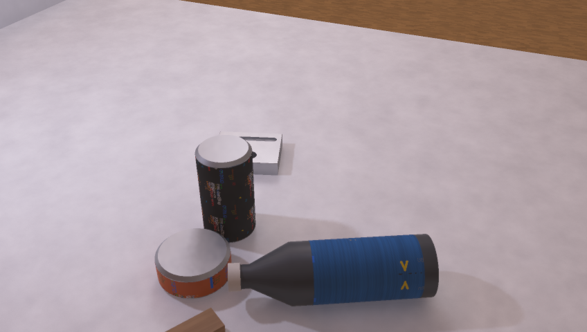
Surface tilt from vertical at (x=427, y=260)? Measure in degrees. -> 55
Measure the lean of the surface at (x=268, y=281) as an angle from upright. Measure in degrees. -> 25
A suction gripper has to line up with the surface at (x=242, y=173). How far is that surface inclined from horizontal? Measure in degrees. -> 90
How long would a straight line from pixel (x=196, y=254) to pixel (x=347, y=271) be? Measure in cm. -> 17.2
